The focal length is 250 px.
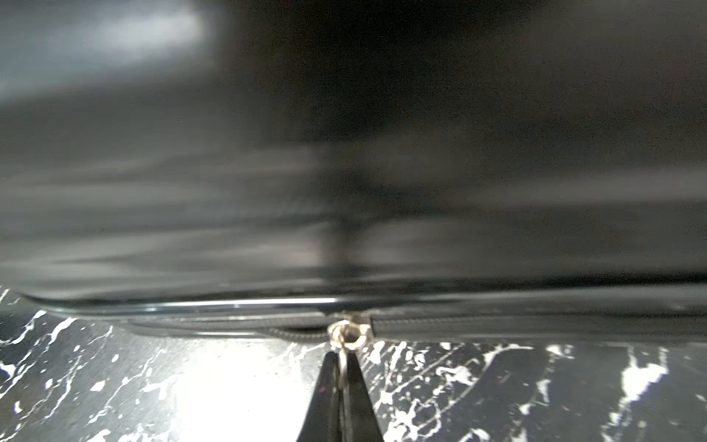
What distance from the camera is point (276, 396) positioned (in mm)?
172

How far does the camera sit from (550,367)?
154 millimetres

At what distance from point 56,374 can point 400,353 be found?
0.282m

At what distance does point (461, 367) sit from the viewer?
16.2 cm

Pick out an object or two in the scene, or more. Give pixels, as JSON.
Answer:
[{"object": "zipper track", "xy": [497, 325]}]

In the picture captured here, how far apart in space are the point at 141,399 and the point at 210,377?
2.20 inches

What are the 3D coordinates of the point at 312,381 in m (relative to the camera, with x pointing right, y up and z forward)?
(-0.022, -0.103, 0.172)

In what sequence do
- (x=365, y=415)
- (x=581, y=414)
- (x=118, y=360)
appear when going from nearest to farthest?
1. (x=365, y=415)
2. (x=581, y=414)
3. (x=118, y=360)

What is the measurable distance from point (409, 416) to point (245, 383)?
115 mm

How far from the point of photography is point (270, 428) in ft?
0.540

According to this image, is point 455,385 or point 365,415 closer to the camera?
point 365,415

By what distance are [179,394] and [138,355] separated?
52 millimetres

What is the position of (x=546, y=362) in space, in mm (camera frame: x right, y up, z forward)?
(128, -82, 156)

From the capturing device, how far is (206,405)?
17.7 cm

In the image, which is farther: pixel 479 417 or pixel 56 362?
pixel 56 362

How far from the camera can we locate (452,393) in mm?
157

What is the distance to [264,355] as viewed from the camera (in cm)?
18.5

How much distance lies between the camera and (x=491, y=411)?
150mm
